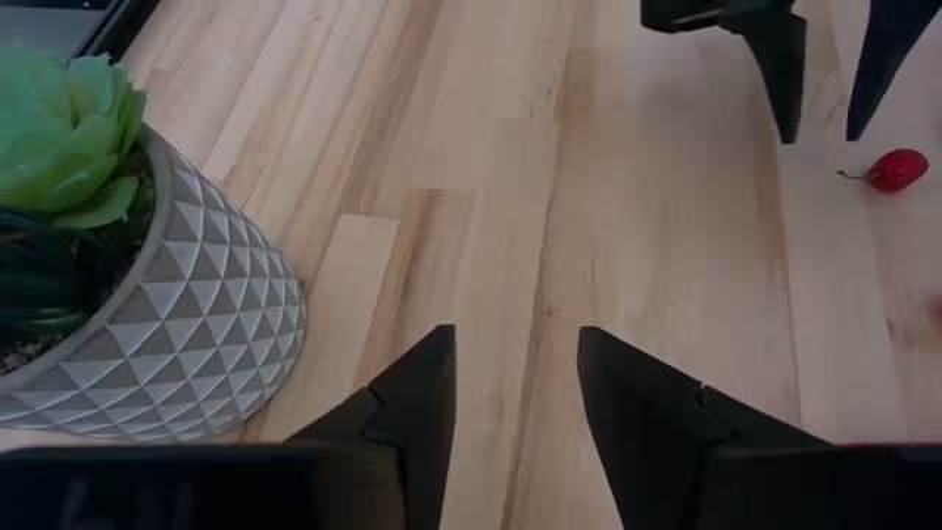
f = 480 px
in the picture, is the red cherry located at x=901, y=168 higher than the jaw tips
Yes.
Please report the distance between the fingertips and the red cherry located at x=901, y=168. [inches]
11.6 inches away.
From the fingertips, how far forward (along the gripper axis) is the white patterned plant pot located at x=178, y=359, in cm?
Looks like 7.2 centimetres.
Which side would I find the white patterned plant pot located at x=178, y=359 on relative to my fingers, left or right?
The answer is left.
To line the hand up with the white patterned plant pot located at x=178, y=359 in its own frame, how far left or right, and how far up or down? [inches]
The gripper should go 5.2 inches left and 1.8 inches down.
